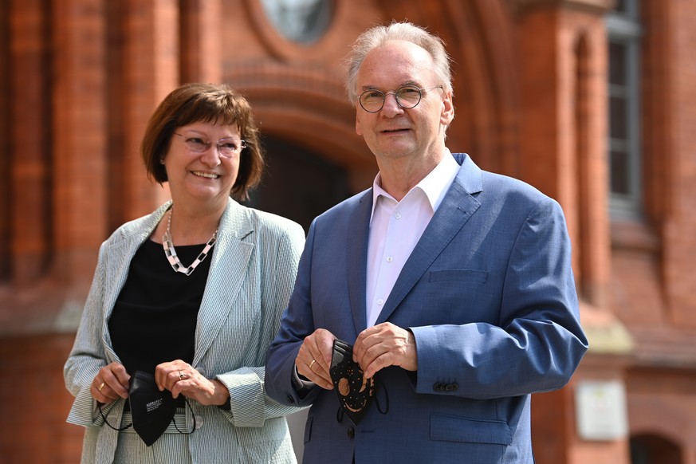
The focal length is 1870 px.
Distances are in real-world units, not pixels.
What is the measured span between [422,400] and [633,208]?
1310 cm

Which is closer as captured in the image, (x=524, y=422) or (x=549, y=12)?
(x=524, y=422)

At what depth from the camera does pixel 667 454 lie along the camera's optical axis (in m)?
16.8

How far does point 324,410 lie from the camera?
4708 mm

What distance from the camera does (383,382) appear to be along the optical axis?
4.45 metres

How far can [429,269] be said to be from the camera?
14.6 feet

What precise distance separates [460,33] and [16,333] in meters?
5.44

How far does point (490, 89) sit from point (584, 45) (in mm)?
847

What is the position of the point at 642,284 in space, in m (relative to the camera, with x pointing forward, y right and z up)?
(16.82, 2.66, -0.47)

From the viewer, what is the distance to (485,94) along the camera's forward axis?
15.2m

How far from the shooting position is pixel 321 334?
4396 millimetres

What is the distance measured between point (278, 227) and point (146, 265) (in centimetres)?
41

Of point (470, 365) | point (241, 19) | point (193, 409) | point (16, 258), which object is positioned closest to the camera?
point (470, 365)

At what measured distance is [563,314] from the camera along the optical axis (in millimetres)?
4321

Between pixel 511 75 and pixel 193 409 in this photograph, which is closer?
pixel 193 409

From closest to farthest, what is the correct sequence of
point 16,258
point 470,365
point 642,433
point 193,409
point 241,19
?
point 470,365, point 193,409, point 16,258, point 241,19, point 642,433

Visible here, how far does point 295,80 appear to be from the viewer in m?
14.0

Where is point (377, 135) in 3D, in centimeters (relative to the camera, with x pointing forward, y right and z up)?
(463, 7, 24)

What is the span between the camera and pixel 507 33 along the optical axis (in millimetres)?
15249

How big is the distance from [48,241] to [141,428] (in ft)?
22.1

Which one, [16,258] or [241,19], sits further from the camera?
[241,19]

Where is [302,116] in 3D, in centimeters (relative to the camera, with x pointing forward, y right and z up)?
(1422, -35, 88)

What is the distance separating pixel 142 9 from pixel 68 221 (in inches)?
55.6
